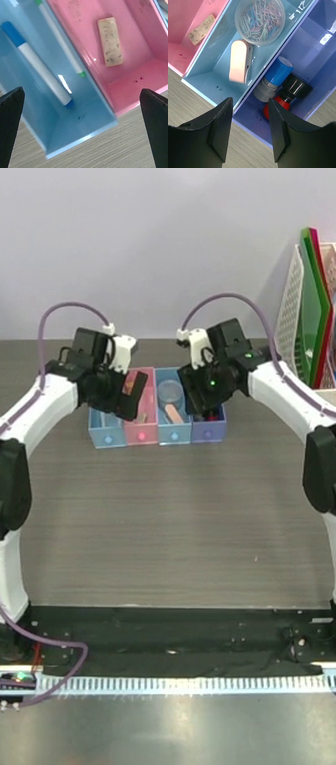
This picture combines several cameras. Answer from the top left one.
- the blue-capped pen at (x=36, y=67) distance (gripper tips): 10.0 cm
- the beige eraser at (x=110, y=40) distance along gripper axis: 8.0 cm
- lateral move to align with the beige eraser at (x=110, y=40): 2.9 cm right
